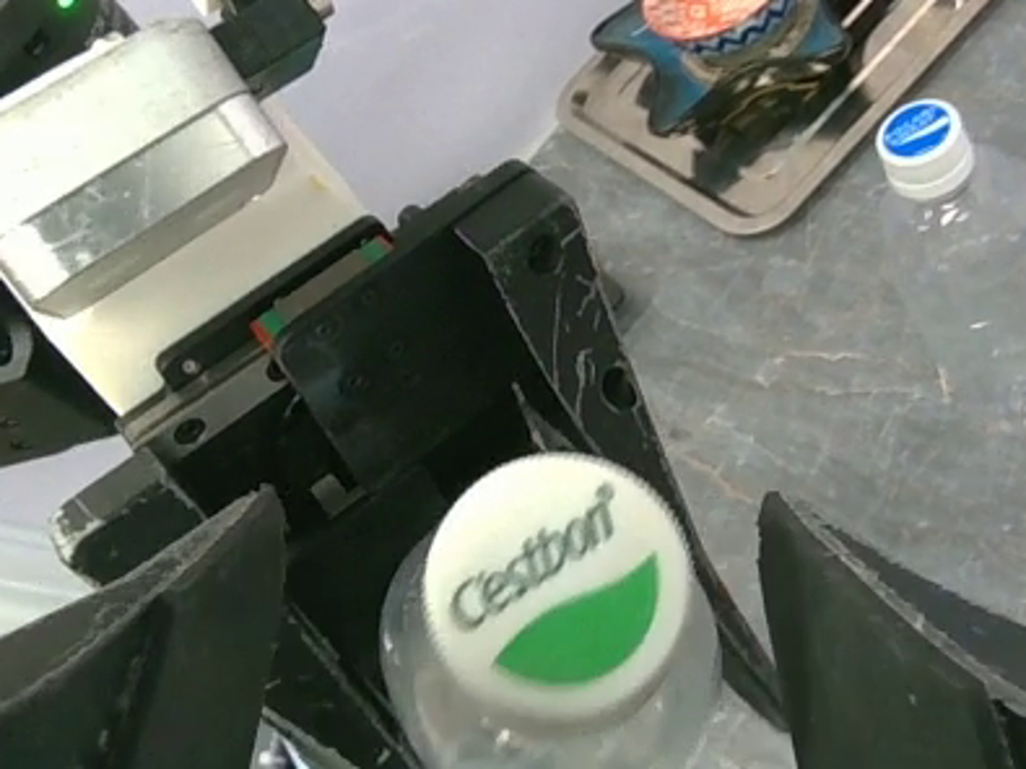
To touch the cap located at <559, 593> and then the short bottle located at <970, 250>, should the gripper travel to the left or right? Right
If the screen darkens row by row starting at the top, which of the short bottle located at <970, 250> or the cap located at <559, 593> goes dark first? The short bottle
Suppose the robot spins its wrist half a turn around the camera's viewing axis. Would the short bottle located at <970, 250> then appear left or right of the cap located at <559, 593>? Left
